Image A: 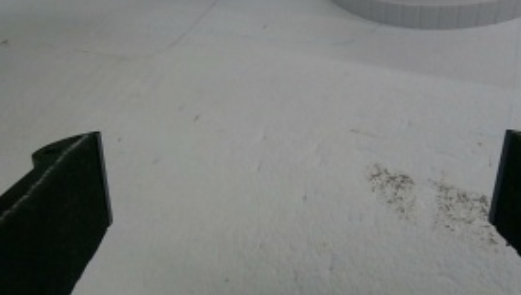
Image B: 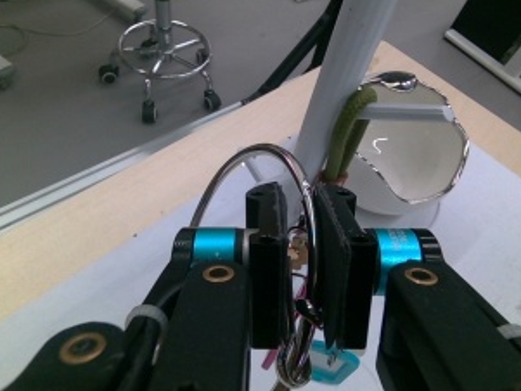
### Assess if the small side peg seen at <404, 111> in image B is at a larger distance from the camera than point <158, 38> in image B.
Nope

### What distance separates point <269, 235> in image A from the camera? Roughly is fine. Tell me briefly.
The depth is 169 mm.

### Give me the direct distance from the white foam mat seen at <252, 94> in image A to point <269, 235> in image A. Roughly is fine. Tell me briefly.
That's roughly 89 mm.

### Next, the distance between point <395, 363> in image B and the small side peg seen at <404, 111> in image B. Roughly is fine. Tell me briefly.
Looks like 119 mm.

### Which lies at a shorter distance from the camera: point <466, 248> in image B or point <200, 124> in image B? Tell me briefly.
Point <466, 248> in image B is closer to the camera.

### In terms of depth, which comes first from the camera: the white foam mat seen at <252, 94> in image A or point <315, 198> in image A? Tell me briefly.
That's point <315, 198> in image A.

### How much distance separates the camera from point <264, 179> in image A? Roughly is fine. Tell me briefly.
188 mm.

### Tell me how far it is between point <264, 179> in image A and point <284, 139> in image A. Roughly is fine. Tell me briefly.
Looks like 25 mm.

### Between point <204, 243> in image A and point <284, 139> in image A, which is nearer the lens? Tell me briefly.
Point <204, 243> in image A, it seems.

